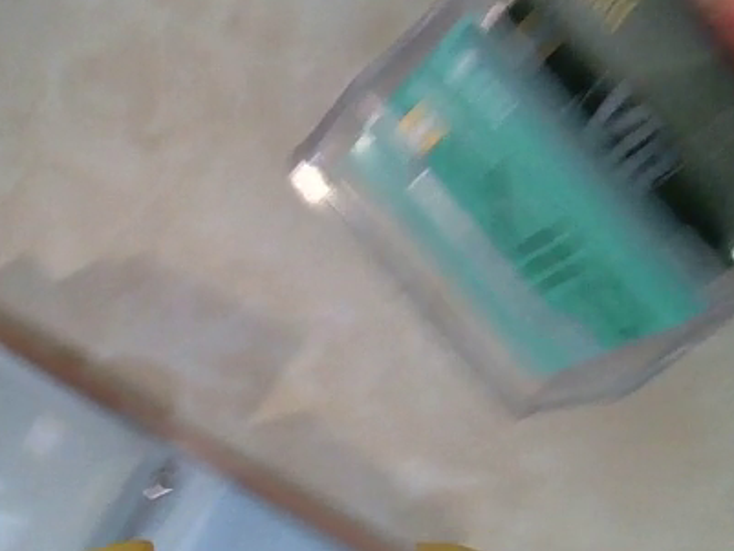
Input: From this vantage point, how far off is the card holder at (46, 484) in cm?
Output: 20.2 cm
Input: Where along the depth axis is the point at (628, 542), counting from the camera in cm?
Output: 22.8 cm
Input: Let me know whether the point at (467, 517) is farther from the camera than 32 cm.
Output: no
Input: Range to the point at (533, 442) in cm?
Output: 22.6 cm
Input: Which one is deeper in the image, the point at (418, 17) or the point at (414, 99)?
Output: the point at (418, 17)
